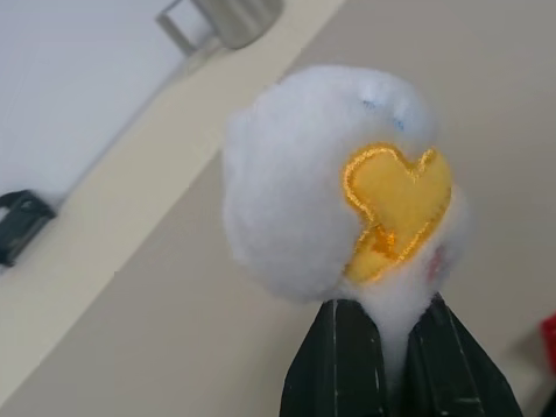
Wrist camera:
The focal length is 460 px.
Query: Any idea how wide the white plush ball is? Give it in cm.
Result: 4.7 cm.
